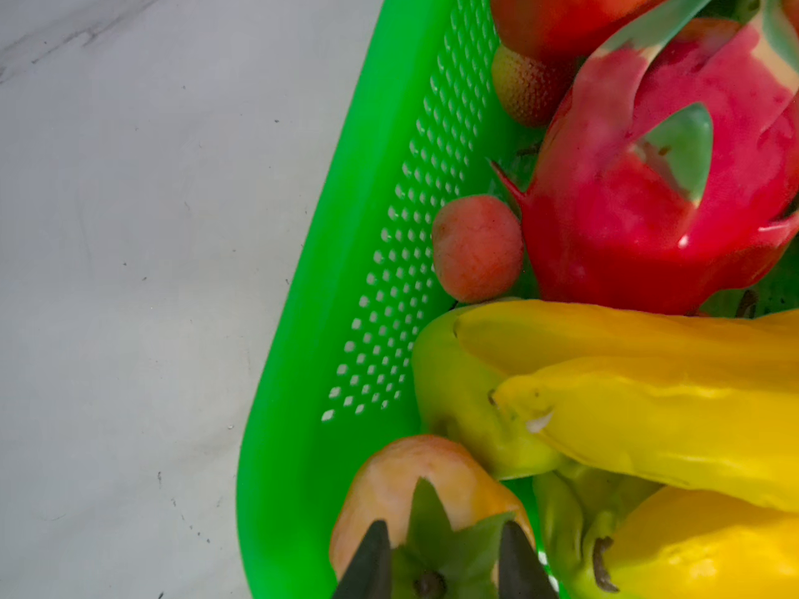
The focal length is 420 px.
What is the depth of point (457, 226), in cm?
16.4
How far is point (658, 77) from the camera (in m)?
0.126
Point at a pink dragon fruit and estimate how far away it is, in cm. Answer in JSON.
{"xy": [661, 219], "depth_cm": 12.3}
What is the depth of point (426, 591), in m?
0.099
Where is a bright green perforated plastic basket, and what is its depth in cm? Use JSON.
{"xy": [427, 122], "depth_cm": 14.6}
